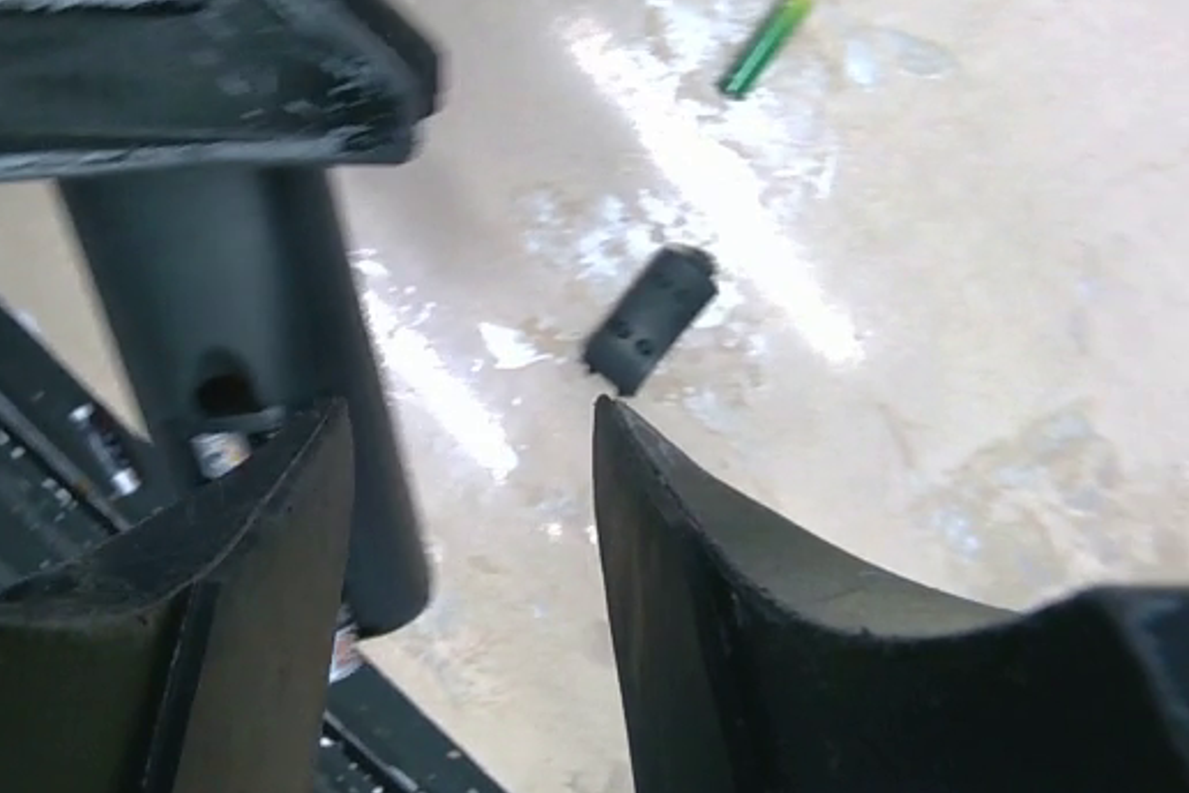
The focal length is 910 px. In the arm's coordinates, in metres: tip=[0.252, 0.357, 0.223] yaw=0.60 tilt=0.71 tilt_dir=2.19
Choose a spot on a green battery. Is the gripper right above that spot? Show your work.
Green battery: at (791, 8)
Where the gripper would land: (482, 267)
Gap right in the picture ~ 0.111 m
Gap up in the picture ~ 0.096 m
Picture right, in the arm's axes = (cos(yaw), sin(yaw)) = (cos(0.60), sin(0.60)) = (0.825, 0.565)
Picture up, in the arm's axes = (-sin(yaw), cos(yaw)) = (-0.565, 0.825)
Move = gap right * picture right + gap up * picture up = 0.111 * (0.825, 0.565) + 0.096 * (-0.565, 0.825) = (0.037, 0.142) m
New position = tip + move = (0.252, 0.357) + (0.037, 0.142) = (0.289, 0.499) m
Distance to move = sqrt(0.037**2 + 0.142**2) = 0.147 m
Lined up (within 0.02 m)? 0.147 >= 0.02, so no
